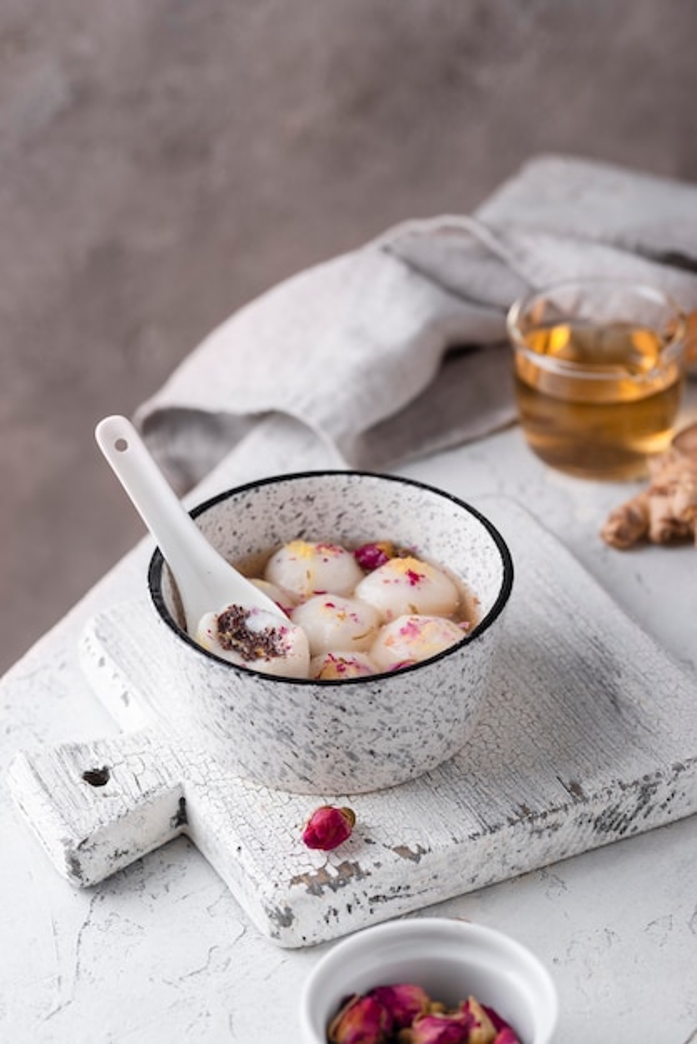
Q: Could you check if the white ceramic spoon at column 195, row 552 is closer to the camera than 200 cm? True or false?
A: True.
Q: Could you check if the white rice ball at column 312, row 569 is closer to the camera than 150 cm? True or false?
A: True.
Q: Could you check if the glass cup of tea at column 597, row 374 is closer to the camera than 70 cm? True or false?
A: False.
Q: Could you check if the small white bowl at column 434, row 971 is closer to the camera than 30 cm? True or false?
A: False.
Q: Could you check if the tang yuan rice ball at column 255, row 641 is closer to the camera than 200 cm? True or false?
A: True.
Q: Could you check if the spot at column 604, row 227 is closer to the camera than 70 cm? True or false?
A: False.
